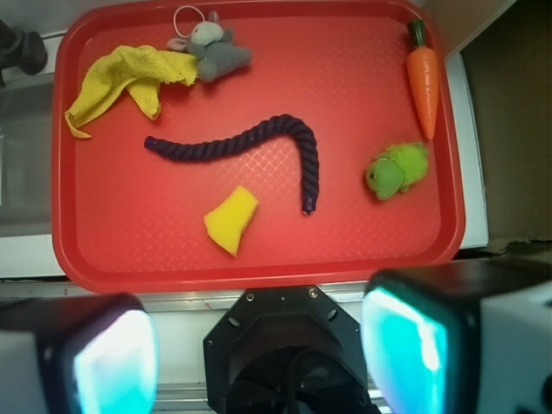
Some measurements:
tray pixel:
(x=260, y=268)
lens-to-spot at (x=495, y=42) distance (inches):
10.8
